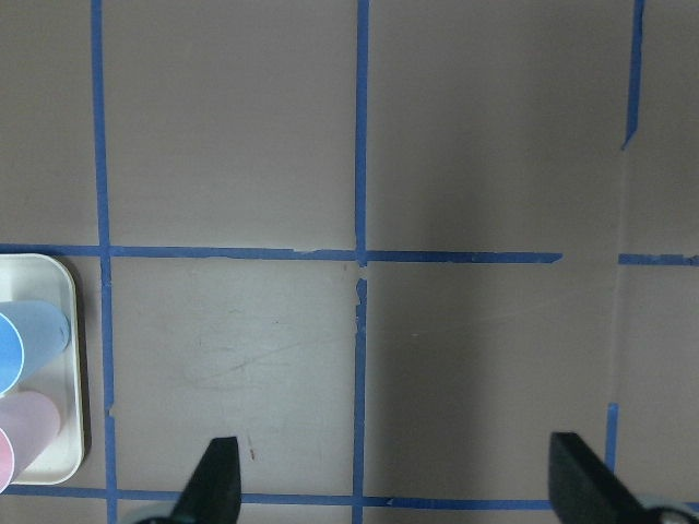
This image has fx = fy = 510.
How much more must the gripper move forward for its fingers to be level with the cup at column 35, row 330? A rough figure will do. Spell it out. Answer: Two hundred sixty-seven millimetres.
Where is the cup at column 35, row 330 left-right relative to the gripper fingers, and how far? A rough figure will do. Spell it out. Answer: Two hundred eighty-two millimetres to the left.
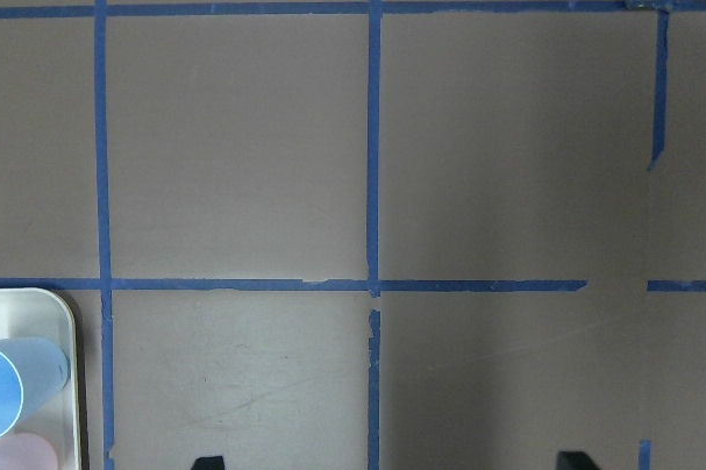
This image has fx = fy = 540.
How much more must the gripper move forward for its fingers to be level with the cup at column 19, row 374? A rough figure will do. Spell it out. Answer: Two hundred fifty-one millimetres.
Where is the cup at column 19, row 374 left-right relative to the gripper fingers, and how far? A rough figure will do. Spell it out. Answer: Two hundred sixty-five millimetres to the left.
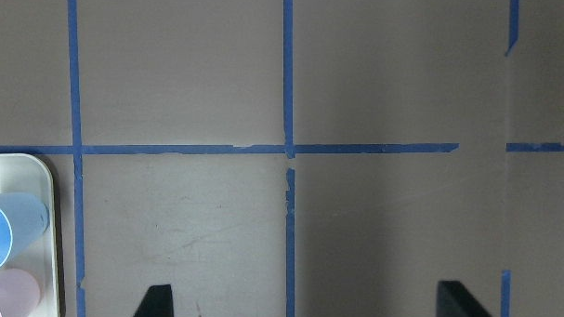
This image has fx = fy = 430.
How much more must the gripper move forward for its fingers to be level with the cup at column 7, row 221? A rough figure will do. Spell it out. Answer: Two hundred fifty-five millimetres.
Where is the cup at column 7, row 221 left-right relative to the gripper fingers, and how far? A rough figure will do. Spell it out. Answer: Two hundred sixty-eight millimetres to the left.
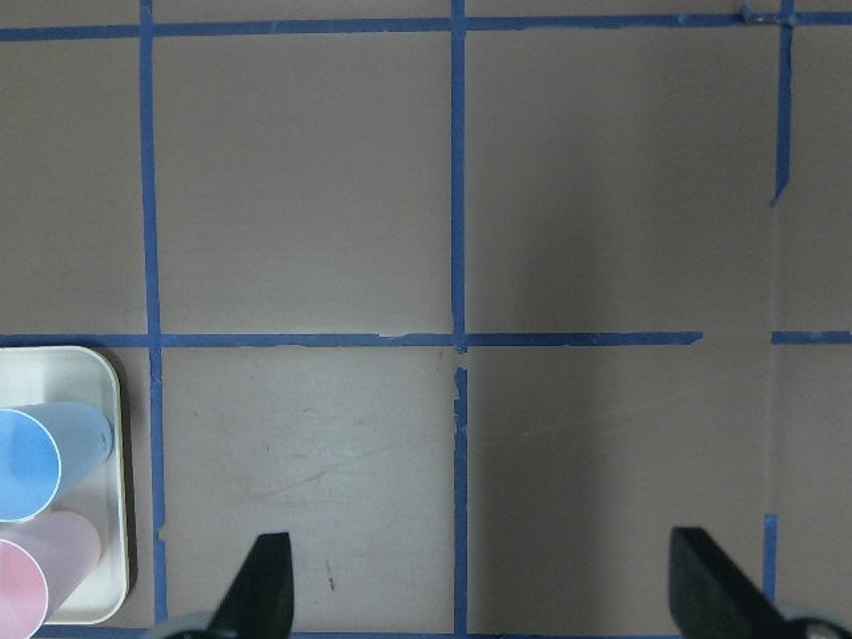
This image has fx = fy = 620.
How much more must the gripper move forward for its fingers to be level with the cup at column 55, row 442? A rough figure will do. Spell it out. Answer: Two hundred fifty-three millimetres.
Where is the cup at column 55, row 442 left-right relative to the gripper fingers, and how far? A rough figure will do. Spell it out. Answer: Two hundred sixty-seven millimetres to the left.
